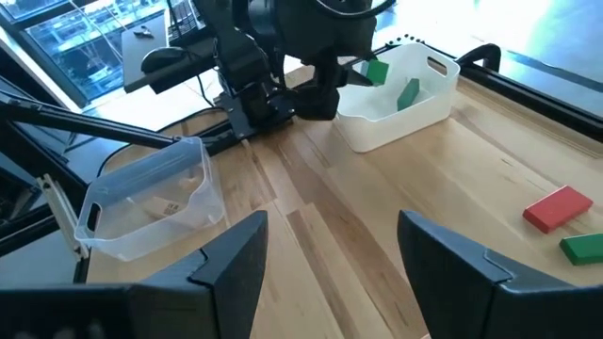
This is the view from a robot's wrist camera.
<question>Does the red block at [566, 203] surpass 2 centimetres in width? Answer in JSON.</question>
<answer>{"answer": true}</answer>
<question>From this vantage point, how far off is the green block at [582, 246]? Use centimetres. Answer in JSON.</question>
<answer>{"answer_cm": 30.6}</answer>
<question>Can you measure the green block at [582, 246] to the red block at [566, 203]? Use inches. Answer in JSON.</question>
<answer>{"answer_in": 2.1}</answer>
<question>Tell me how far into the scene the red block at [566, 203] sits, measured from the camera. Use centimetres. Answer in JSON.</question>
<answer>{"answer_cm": 33.8}</answer>
